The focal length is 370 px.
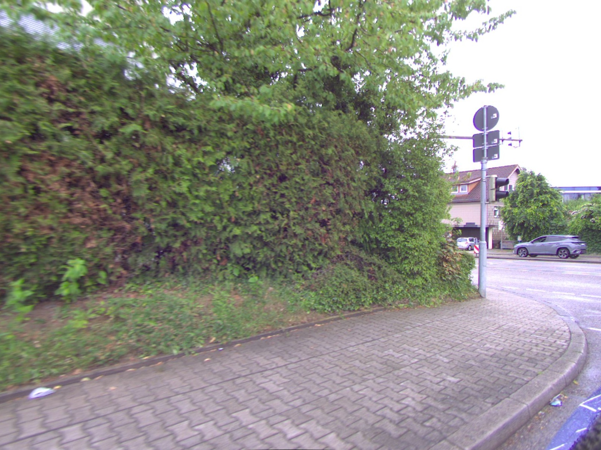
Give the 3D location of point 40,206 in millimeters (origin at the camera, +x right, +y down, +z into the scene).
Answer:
(-2417, -170, 3409)

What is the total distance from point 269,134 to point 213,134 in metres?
0.71

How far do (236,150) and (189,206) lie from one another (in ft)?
2.99

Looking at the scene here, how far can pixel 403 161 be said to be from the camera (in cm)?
677

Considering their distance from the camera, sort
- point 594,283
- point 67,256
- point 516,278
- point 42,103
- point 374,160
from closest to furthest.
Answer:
1. point 42,103
2. point 67,256
3. point 374,160
4. point 594,283
5. point 516,278

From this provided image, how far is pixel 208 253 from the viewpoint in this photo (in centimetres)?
480

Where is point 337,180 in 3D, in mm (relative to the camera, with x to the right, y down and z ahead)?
(560, -660, 5673)

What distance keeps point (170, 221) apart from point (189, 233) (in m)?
0.27

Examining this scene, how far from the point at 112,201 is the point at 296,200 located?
227cm

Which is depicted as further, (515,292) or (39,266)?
(515,292)

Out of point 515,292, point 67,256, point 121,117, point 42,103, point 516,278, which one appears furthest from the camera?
point 516,278

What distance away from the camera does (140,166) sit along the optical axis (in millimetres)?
4038

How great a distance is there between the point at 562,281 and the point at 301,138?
12.2 meters

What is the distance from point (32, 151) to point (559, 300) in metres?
10.7

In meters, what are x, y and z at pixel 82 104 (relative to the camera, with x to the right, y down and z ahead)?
(-2.21, -1.18, 3.72)

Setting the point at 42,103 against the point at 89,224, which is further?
the point at 89,224

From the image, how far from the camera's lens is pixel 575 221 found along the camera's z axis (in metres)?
32.6

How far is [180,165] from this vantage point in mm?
4349

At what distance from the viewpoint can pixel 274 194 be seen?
16.4 ft

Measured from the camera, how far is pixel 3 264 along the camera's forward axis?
3.32 meters

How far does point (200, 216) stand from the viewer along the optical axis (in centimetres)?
456

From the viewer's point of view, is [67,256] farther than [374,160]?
No

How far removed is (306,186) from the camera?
5091mm
